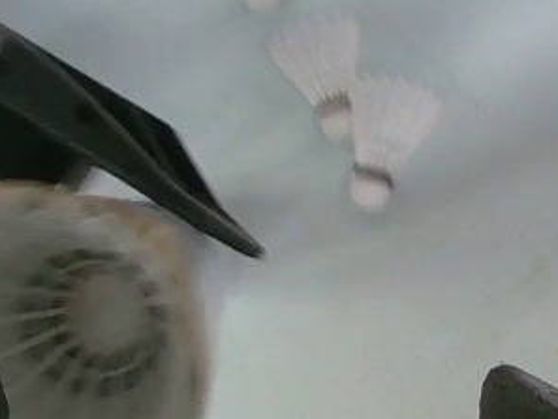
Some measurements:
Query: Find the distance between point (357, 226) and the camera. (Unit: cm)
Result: 54.0 cm or so.
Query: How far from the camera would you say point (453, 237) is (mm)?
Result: Approximately 526 mm.
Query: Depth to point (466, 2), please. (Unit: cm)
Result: The depth is 61.4 cm.
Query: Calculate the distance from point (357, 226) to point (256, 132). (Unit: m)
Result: Around 0.106 m, point to point.
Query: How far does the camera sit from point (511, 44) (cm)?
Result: That's 59.1 cm.
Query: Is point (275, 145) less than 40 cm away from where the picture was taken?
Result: no
